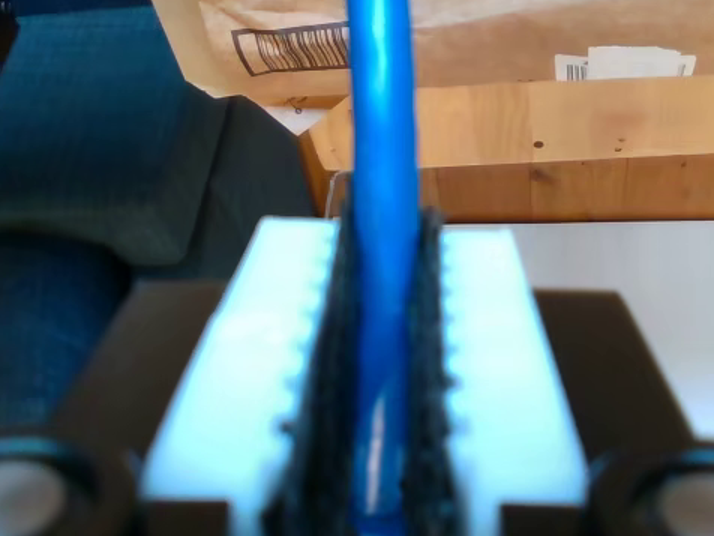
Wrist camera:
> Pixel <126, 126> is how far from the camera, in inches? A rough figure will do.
44 inches
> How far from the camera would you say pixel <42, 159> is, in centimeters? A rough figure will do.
111 centimeters
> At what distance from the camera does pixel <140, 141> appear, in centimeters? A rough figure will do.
111 centimeters
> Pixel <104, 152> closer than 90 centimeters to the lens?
No
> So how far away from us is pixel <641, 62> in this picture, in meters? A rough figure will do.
0.47 meters
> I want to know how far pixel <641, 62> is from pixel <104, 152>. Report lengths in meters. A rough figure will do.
0.78 meters
